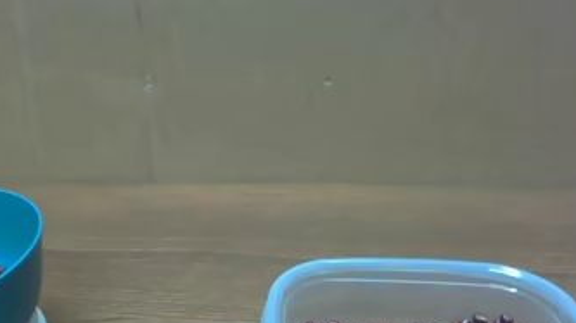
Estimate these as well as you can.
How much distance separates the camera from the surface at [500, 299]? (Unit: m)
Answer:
The distance from the camera to the surface at [500, 299] is 0.343 m.
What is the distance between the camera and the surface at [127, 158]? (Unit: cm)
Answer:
Relative to the camera, the surface at [127, 158] sits at a depth of 62.9 cm.
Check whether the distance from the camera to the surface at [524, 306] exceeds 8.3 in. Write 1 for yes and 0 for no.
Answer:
1
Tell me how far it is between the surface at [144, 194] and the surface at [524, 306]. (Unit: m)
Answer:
In the real scene, the surface at [144, 194] and the surface at [524, 306] are separated by 0.397 m, point to point.
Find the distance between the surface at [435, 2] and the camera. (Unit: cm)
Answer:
From where the picture was taken, the surface at [435, 2] is about 56.8 cm away.
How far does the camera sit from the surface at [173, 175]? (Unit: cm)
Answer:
The distance from the camera to the surface at [173, 175] is 63.4 cm.
